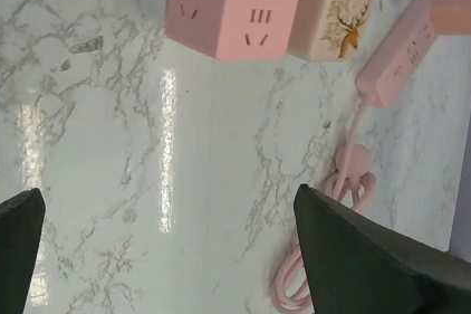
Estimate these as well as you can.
Prompt: Could you check whether the pink socket block at pixel (231, 3) is right or left of the gripper in this image?
Response: right

Prompt: The deer-printed block at pixel (336, 5) must be brought in line with the gripper. Does it move left or right in the image?
Response: left

Prompt: Is 200 mm of forward travel enough to carry the fingertips beyond the point where they line up with the pink socket block at pixel (231, 3)? Yes or no?
Response: yes

